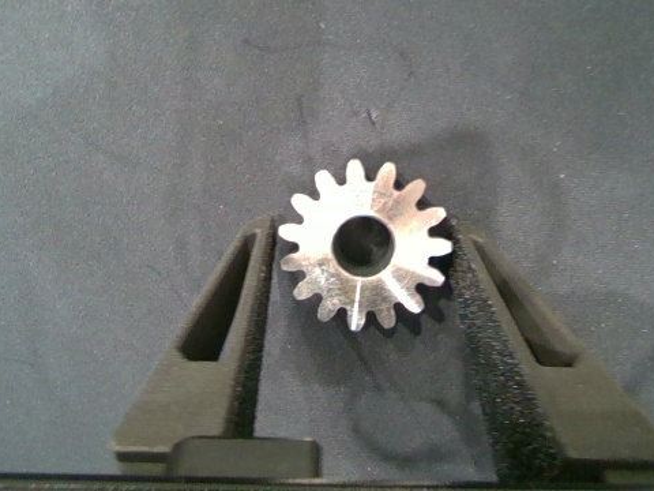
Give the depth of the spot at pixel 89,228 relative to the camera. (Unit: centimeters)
13.8
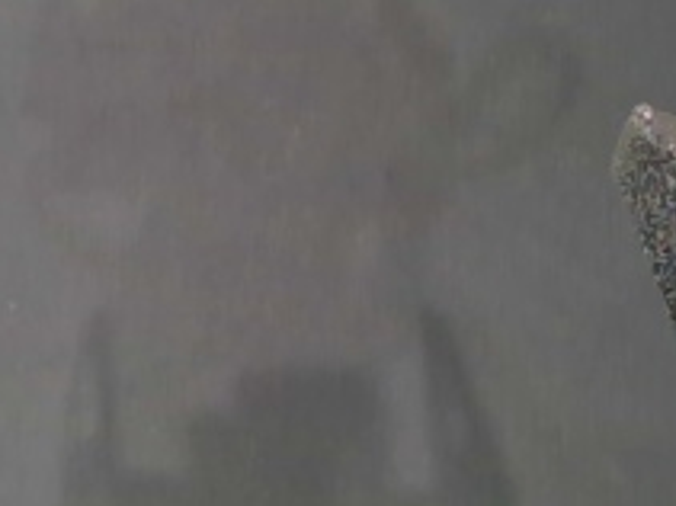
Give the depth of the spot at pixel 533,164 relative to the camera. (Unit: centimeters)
32.7
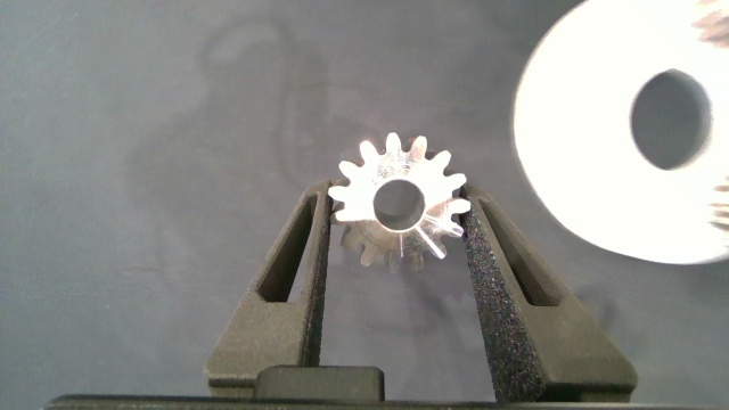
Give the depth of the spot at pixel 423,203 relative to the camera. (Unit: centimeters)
11.0
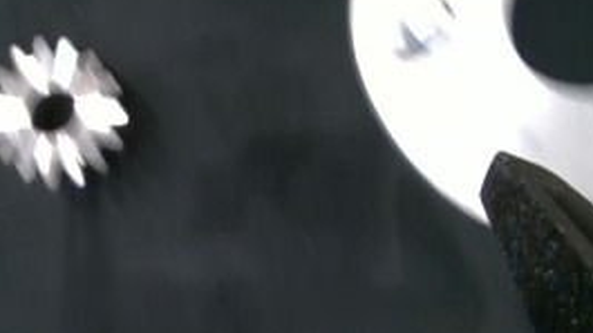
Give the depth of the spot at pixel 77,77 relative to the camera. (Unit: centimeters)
20.5
